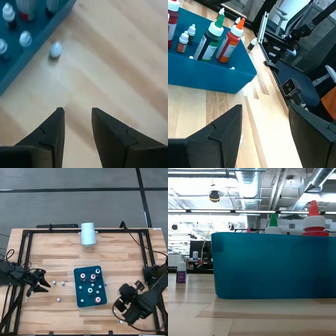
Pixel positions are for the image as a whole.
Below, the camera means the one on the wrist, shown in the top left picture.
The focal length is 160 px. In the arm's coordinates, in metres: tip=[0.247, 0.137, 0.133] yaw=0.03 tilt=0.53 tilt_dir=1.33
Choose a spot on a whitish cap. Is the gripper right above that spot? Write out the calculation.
Whitish cap: at (55, 49)
Spot straight below the gripper: (55, 111)
Offset right in the image ≈ -0.004 m
Offset up in the image ≈ 0.093 m
Image right, in the arm's axes = (cos(yaw), sin(yaw)) = (cos(0.03), sin(0.03)) = (1.000, 0.030)
Image up, in the arm's axes = (-sin(yaw), cos(yaw)) = (-0.030, 1.000)
Move = offset right × image right + offset up × image up = -0.004 × (1.000, 0.030) + 0.093 × (-0.030, 1.000) = (-0.007, 0.093) m
New position = tip + move = (0.247, 0.137) + (-0.007, 0.093) = (0.240, 0.230) m
Length of the move = √((-0.007)² + 0.093²) = 0.093 m
Lined up (within 0.02 m)? 0.093 ≥ 0.02, so no
